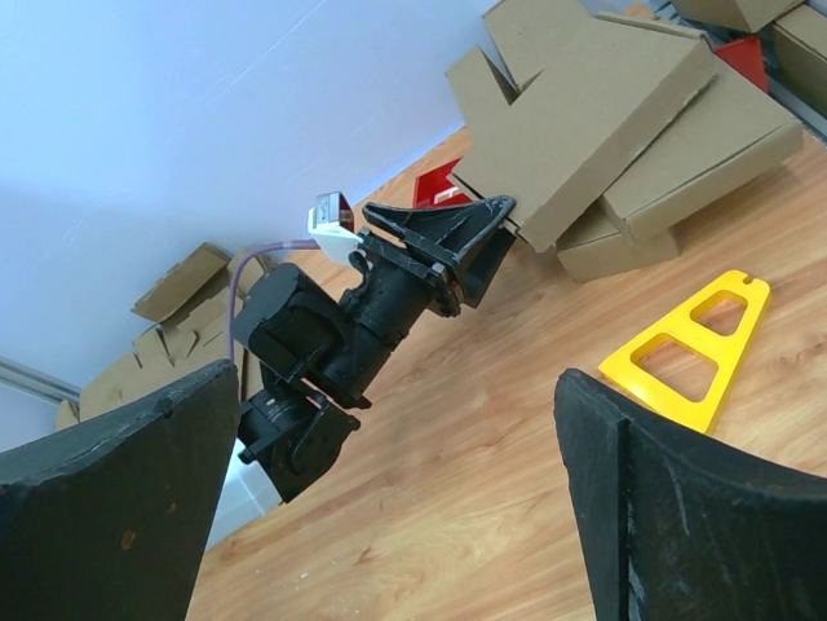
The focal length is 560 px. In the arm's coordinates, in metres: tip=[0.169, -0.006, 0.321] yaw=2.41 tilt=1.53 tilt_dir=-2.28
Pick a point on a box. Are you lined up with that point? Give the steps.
Box: at (598, 110)
Going straight down, the gripper lands at: (685, 576)
Gap right in the image ≈ 0.052 m, after correcting for the viewing angle (in raw pixels, the point is left of the landing spot)
Gap up in the image ≈ 0.321 m
Image right, in the arm's axes = (cos(yaw), sin(yaw)) = (cos(2.41), sin(2.41)) = (-0.744, 0.668)
Image up, in the arm's axes = (-sin(yaw), cos(yaw)) = (-0.668, -0.744)
Move = gap right × image right + gap up × image up = 0.052 × (-0.744, 0.668) + 0.321 × (-0.668, -0.744) = (-0.253, -0.204) m
Target = tip + move = (0.169, -0.006) + (-0.253, -0.204) = (-0.084, -0.210) m
Distance to move = √((-0.253)² + (-0.204)²) = 0.325 m
Lined up (within 0.02 m)? 0.325 ≥ 0.02, so no
